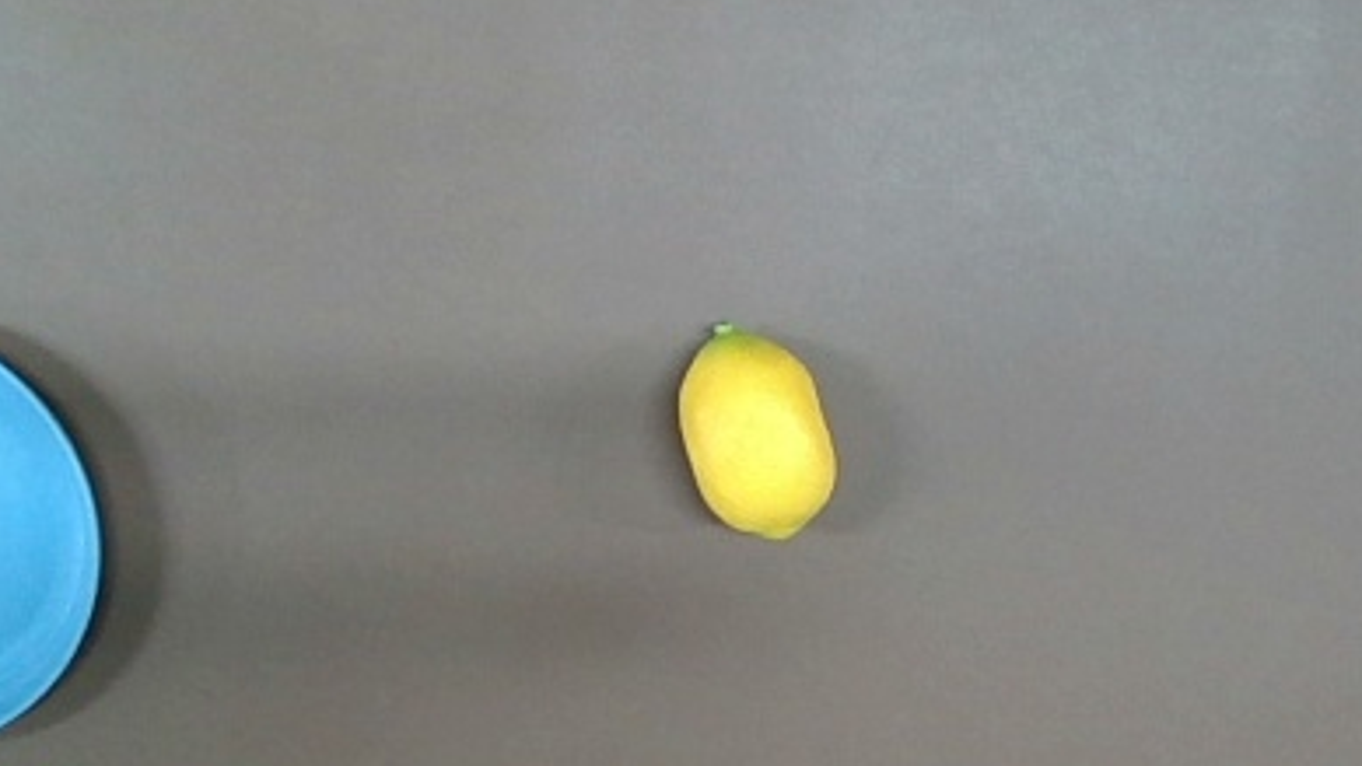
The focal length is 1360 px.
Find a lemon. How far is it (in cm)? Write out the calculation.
Position in the image: (758, 442)
Opposite edges: (723, 328), (786, 535)
Span in pixels = sqrt((786 - 723)**2 + (535 - 328)**2) = 216 px
Actual span ~ 9.1 cm
Depth = focal length * actual span / span in pixels = 1360 * 9.1 / 216 = 57.3 cm
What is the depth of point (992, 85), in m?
0.579
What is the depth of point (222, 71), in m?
0.581
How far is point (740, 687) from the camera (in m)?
0.623
